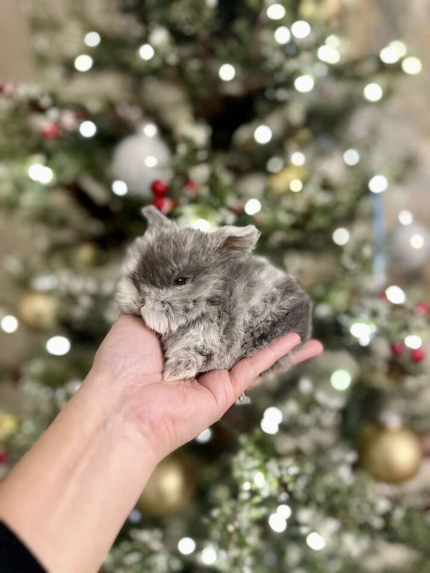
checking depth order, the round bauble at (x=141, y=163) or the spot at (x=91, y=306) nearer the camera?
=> round bauble at (x=141, y=163)
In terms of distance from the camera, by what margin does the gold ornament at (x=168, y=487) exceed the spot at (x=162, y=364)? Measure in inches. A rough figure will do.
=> 5
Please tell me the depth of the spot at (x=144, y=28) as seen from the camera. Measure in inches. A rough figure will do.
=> 30
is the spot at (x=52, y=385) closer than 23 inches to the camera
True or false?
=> False.
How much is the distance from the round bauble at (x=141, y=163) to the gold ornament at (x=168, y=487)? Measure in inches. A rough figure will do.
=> 15
